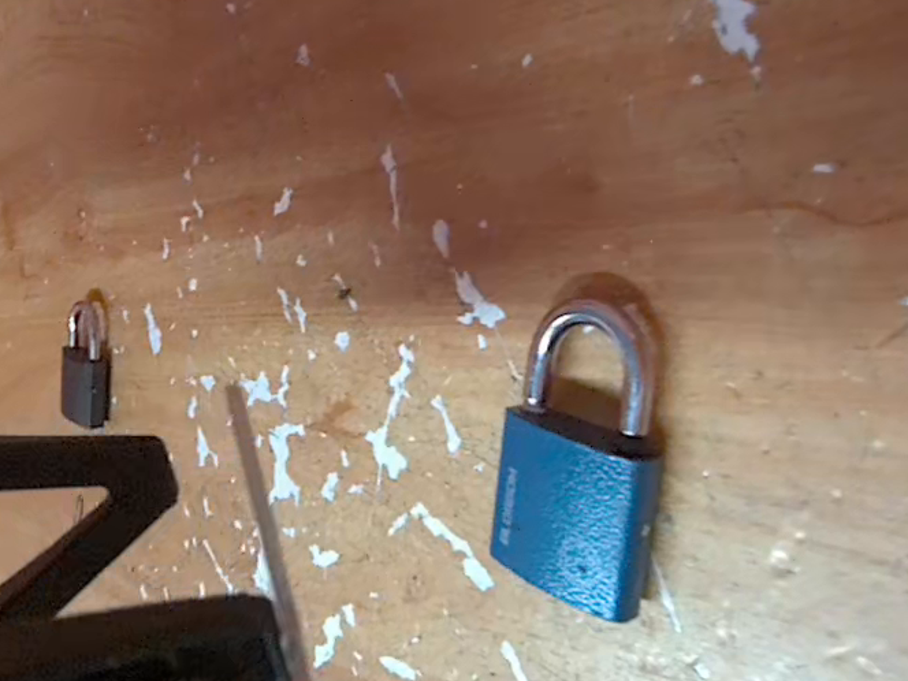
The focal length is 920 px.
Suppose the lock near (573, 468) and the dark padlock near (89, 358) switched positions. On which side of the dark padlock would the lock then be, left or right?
Left
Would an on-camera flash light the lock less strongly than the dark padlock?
No
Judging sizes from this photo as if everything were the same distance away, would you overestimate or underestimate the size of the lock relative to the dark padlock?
Overestimate
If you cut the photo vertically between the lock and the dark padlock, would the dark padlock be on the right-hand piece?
No
